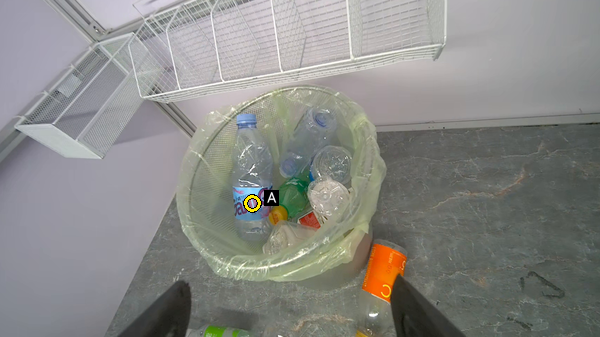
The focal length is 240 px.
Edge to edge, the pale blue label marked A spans 5.7 centimeters.
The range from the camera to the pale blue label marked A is 36.3 centimeters.
